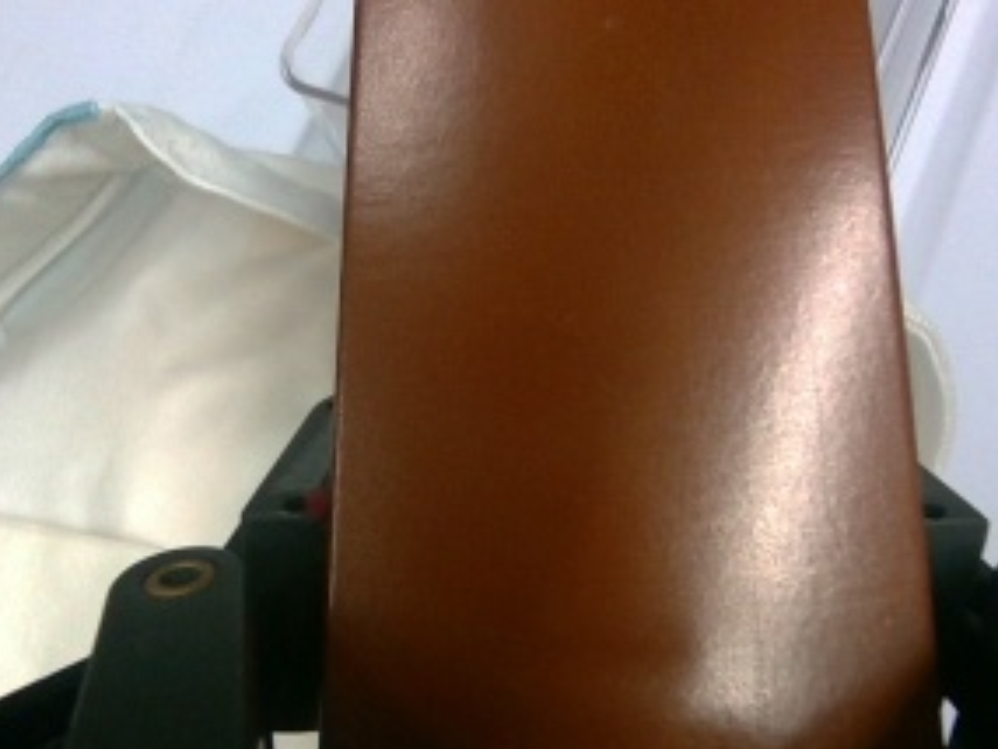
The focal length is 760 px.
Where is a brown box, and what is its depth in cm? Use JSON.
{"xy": [621, 421], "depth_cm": 7.4}
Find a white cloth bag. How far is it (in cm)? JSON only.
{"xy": [26, 453], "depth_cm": 21.9}
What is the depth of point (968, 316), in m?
0.248
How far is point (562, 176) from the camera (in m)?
0.079
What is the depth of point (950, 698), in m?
0.075
